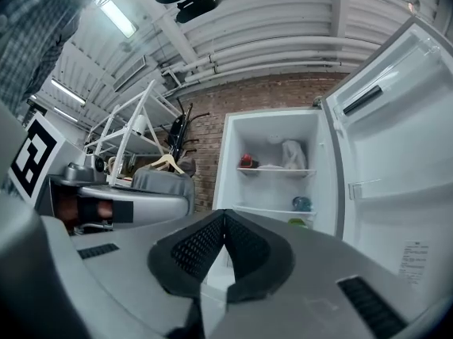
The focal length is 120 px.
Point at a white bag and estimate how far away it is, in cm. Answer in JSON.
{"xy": [293, 158], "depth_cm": 64.3}
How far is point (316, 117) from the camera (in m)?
0.456
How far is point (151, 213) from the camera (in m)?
0.095
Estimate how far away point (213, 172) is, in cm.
115.0
